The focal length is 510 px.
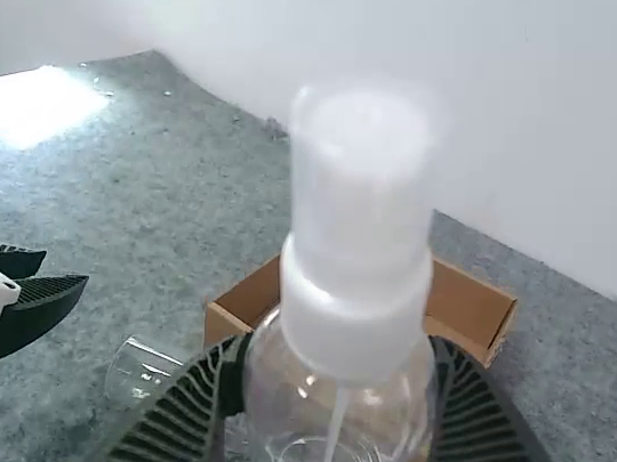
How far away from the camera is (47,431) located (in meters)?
0.293

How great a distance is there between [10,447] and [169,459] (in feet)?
0.834

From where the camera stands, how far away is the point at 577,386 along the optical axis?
0.367 meters

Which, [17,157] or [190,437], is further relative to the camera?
[17,157]

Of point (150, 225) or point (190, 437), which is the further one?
point (150, 225)

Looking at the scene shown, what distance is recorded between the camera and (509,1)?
16.50 inches

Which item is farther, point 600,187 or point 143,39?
point 143,39

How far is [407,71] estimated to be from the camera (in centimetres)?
50.1

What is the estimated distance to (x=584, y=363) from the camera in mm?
386

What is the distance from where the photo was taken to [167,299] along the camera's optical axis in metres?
0.385

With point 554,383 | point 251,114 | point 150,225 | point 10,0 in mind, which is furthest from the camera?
point 10,0

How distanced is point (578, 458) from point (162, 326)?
28.9 centimetres

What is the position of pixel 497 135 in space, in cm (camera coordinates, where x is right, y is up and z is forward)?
(17.3, 8.8, 46.8)

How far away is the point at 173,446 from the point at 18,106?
1.987ft

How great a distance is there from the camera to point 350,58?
0.537 m

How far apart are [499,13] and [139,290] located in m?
0.364

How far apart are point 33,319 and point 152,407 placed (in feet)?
0.524

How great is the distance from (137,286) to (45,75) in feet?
1.337

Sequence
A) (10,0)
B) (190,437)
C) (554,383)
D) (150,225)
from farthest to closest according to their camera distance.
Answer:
1. (10,0)
2. (150,225)
3. (554,383)
4. (190,437)

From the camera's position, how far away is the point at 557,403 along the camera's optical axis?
13.89 inches

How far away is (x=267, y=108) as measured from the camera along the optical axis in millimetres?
644

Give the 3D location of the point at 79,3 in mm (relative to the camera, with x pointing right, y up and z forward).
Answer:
(-351, 349, 817)

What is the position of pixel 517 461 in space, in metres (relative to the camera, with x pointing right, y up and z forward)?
(0.034, -0.037, 0.081)
